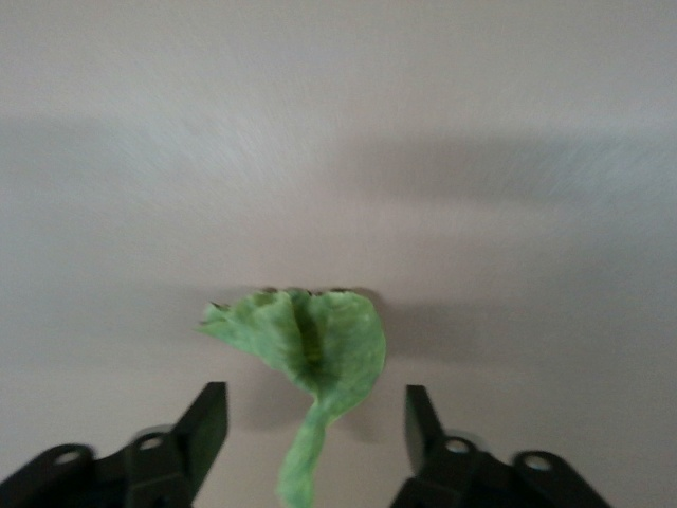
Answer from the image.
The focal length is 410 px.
how far away is the lettuce seen at (307,349) from the camera in this shot
1: 20.5 cm 2: 9.9 cm 3: 42.6 cm 4: 88.5 cm
1
how far away is the spot at (394,445) from the camera in this shot
1: 128.6 cm 2: 24.6 cm 3: 42.7 cm 4: 74.1 cm
2
how far away is the spot at (656,432) from the camera in this shot
1: 35.8 cm 2: 23.3 cm
2
how far away is the spot at (647,312) from the camera in this shot
1: 37.5 cm 2: 21.6 cm
2
how far away is the spot at (124,138) from the camera in this shot
1: 21.3 cm 2: 84.9 cm 3: 42.5 cm
1
how far away is the spot at (212,92) from the camera in this shot
1: 14.3 cm 2: 20.5 cm
2
